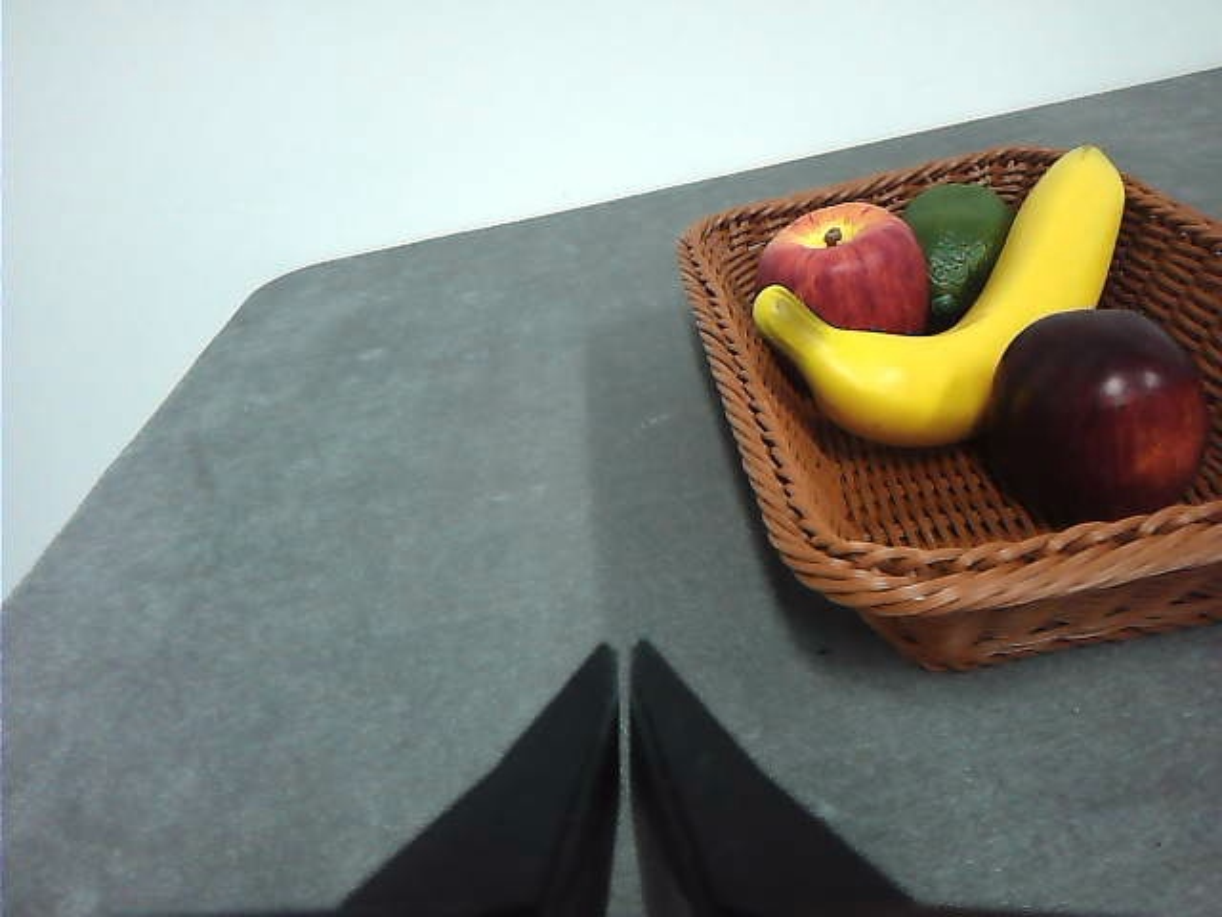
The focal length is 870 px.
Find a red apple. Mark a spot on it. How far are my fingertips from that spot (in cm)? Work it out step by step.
Where the fingertips would meet: pixel (631, 668), depth: about 12.3 cm
Red apple: pixel (850, 258), depth: about 33.2 cm
Forward = object depth - fingertip depth = 33.2 - 12.3 = 20.9 cm
Right of the fingertips: about 8.5 cm
Down from the fingertips: about -10.6 cm
Total distance = sqrt(forward^2 + right^2 + down^2) = sqrt(20.9^2 + 8.5^2 + (-10.6)^2) = 24.9 cm
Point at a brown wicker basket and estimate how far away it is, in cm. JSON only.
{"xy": [842, 497], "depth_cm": 31.3}
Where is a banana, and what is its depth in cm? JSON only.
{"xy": [898, 390], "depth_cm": 29.5}
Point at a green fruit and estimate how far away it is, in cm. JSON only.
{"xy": [961, 220], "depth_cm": 37.4}
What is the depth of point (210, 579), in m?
0.37
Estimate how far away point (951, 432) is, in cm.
30.6
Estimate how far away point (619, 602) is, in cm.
30.8
